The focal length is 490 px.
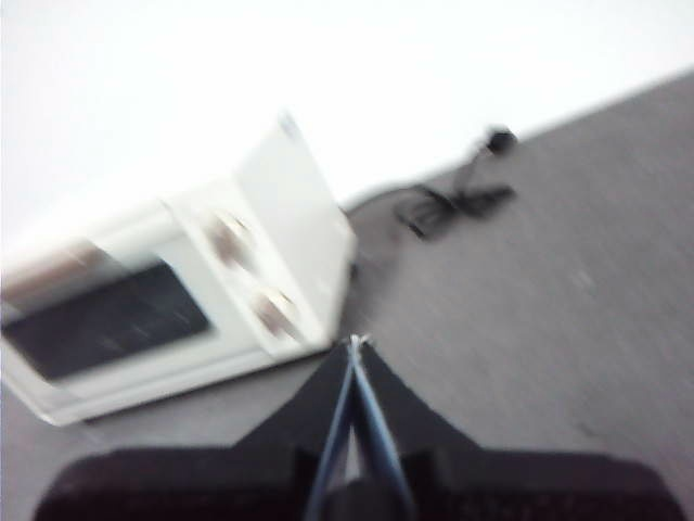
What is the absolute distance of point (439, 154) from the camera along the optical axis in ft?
2.51

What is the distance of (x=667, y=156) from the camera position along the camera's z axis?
52.6 cm

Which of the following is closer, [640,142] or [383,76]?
[640,142]

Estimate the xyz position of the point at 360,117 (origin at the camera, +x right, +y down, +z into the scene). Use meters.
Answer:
(0.007, -0.214, 0.742)

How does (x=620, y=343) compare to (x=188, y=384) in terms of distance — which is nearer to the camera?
(x=620, y=343)

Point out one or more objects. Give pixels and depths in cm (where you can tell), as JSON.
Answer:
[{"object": "cord", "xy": [455, 195]}, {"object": "oven", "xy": [185, 305], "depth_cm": 43.9}]

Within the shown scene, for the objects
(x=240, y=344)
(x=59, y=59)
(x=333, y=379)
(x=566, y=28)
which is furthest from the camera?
(x=59, y=59)

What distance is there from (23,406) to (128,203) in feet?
1.46

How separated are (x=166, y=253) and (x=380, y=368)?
344 millimetres

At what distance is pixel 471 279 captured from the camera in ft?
1.60

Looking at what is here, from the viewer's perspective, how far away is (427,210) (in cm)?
63.2

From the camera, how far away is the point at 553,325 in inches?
15.15

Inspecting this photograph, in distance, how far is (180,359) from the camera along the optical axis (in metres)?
0.47

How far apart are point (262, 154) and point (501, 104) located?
1.402ft

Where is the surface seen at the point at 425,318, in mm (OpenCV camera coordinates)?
(66, 57, 463)

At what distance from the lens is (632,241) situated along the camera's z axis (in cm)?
43.1

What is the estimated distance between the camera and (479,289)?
1.534ft

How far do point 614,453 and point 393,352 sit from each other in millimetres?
199
